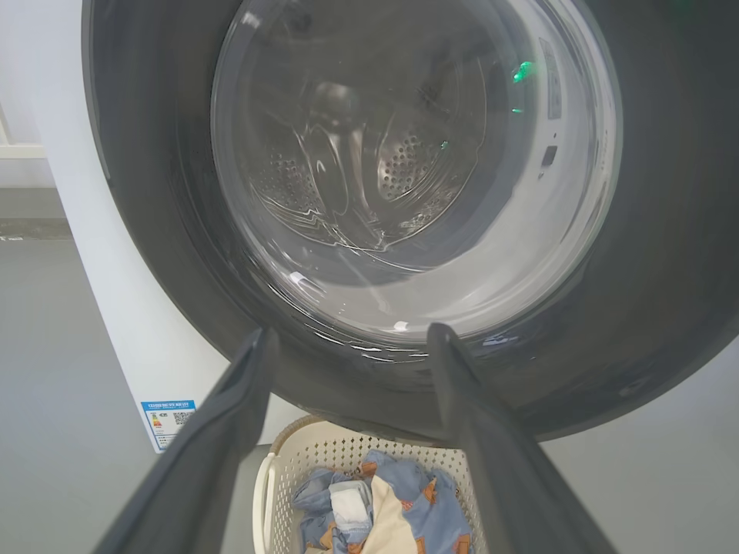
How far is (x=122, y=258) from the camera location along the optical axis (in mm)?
370

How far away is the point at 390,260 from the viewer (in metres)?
0.46

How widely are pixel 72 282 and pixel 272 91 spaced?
841mm

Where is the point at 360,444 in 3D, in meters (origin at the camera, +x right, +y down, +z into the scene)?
(-0.012, 0.225, 0.517)

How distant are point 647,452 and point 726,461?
13.8cm

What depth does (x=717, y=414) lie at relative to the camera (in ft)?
2.33

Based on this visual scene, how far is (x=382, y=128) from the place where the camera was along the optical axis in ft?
1.29

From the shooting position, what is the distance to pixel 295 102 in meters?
0.36

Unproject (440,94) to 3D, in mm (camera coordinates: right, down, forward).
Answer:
(71, -182, 377)

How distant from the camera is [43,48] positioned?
0.28 metres

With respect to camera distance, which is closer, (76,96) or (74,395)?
(76,96)

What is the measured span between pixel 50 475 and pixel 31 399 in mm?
169

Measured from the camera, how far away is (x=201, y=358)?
45.5 cm

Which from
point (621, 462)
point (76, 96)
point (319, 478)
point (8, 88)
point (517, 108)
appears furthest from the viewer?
point (8, 88)

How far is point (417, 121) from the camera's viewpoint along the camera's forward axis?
0.39m

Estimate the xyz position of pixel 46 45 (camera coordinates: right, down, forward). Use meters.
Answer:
(-0.251, -0.181, 0.276)

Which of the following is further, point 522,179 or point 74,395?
point 74,395

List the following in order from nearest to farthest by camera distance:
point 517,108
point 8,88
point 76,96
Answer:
point 76,96 < point 517,108 < point 8,88

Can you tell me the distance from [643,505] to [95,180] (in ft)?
2.63

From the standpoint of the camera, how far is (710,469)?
0.61 meters

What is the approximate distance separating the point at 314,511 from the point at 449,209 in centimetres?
40.6

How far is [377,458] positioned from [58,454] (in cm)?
47.0

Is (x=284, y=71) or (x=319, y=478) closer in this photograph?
(x=284, y=71)
